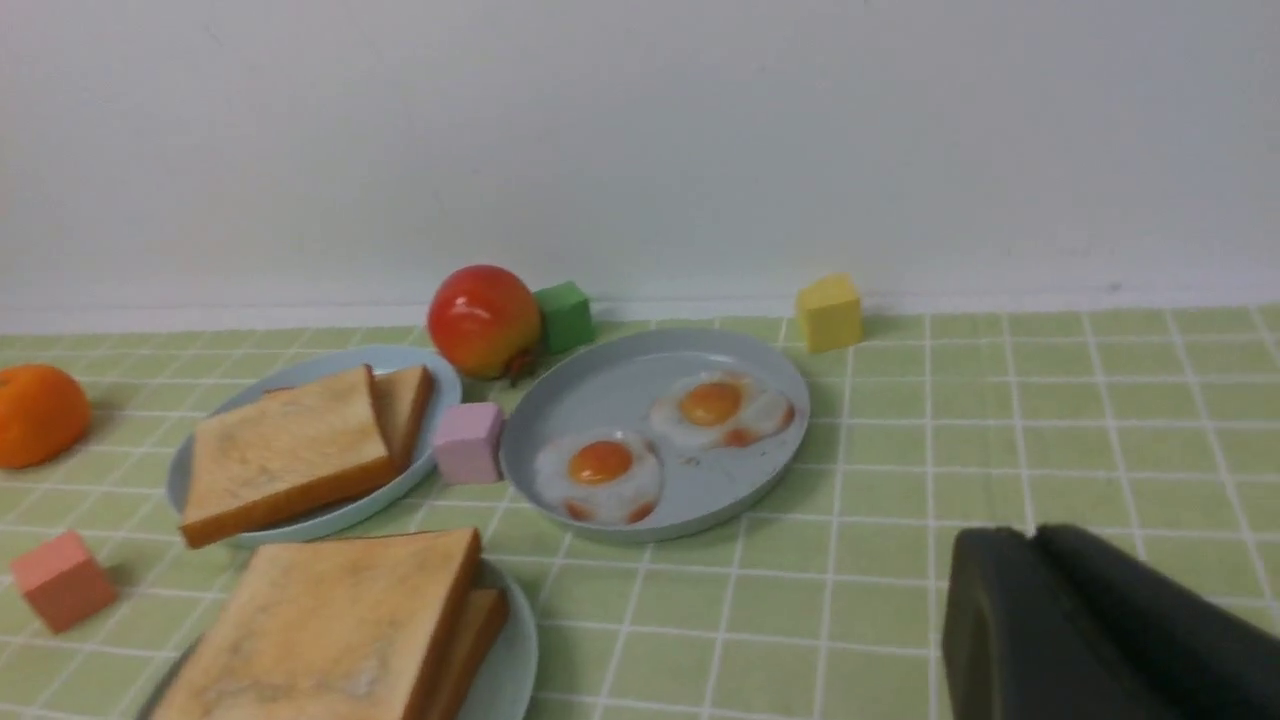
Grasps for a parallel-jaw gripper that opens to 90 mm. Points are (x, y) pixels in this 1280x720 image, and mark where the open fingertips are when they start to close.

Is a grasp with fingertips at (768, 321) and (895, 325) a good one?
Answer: Yes

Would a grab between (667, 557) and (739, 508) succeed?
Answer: No

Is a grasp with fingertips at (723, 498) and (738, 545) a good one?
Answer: Yes

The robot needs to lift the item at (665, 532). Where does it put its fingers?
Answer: [[685, 502], [707, 572]]

